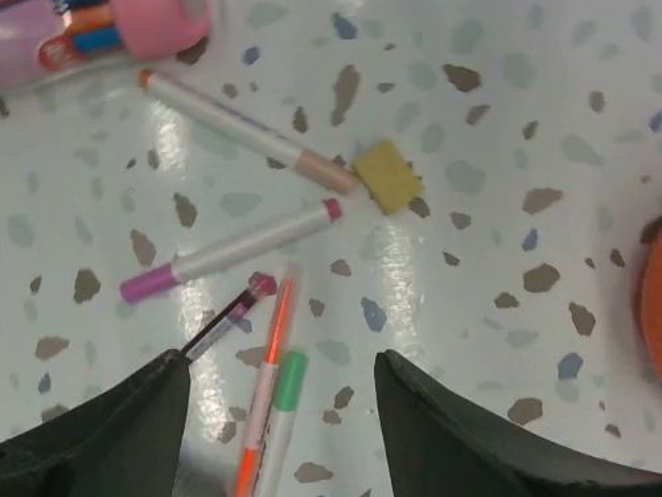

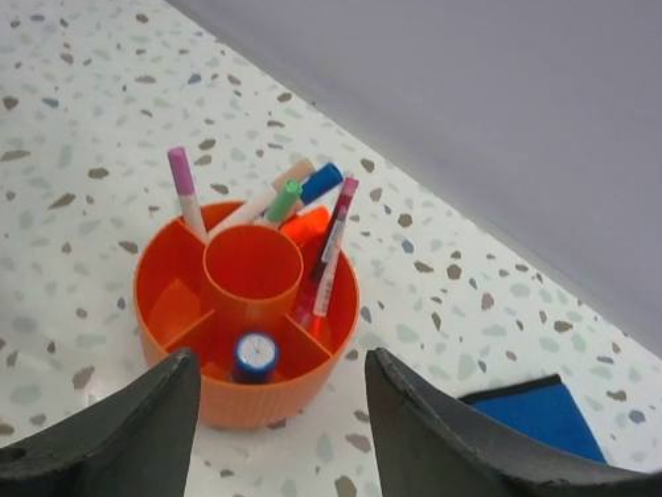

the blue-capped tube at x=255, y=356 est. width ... 0.027 meters.
